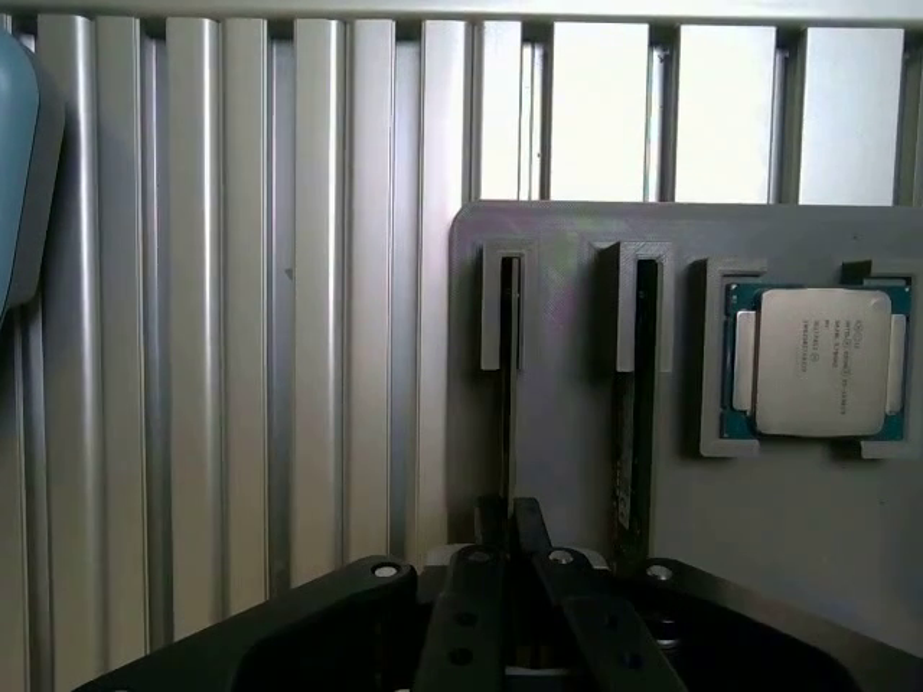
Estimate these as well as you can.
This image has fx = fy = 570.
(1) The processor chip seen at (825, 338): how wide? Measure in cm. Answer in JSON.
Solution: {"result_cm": 3.7}
